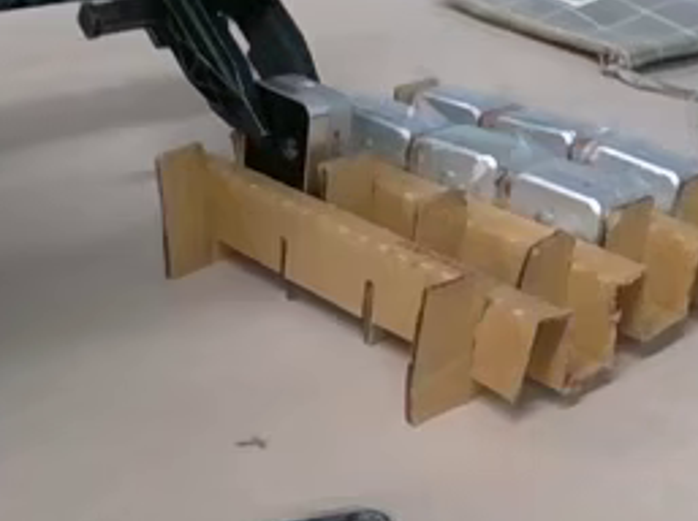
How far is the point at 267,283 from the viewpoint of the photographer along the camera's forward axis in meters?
0.425

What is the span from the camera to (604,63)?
0.684 m

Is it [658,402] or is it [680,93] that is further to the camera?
[680,93]

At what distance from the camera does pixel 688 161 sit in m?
0.420

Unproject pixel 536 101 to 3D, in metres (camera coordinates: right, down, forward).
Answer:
(0.106, -0.091, 0.634)

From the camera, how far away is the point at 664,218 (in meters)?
0.393

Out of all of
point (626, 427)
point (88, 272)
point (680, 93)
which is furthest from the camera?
point (680, 93)

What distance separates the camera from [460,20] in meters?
0.785

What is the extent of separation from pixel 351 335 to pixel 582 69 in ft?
1.185

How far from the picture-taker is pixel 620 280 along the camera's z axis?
35.5 cm

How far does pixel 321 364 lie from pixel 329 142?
0.310 ft

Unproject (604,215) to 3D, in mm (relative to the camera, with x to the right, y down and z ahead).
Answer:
(86, -15, 376)

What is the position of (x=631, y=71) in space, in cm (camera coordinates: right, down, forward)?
(16.8, -11.3, 67.1)

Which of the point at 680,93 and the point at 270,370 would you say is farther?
the point at 680,93

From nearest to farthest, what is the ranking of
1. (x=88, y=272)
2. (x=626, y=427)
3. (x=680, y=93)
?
(x=626, y=427), (x=88, y=272), (x=680, y=93)

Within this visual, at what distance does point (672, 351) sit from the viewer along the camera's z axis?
39.0 centimetres

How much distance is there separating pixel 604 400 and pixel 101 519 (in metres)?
0.169

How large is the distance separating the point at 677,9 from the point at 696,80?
8.3 centimetres

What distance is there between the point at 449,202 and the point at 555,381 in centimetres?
8.1

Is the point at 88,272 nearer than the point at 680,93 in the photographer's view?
Yes

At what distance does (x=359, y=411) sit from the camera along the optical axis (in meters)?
0.348

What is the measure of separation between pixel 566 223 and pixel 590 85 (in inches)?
11.66

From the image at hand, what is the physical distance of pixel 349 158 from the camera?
423 mm
